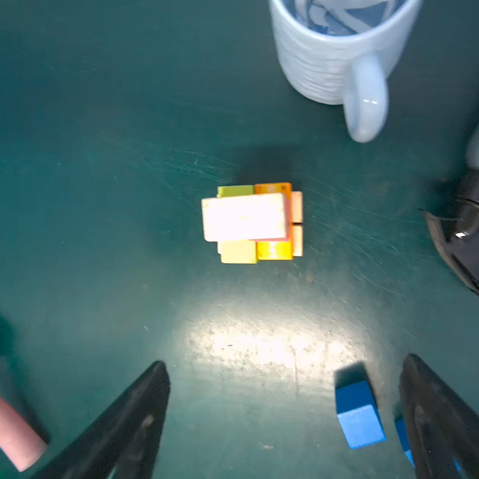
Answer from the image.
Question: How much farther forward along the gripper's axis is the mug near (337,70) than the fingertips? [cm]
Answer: Around 13.2 centimeters forward.

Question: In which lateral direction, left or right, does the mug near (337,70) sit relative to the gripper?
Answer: Confirmed: right.

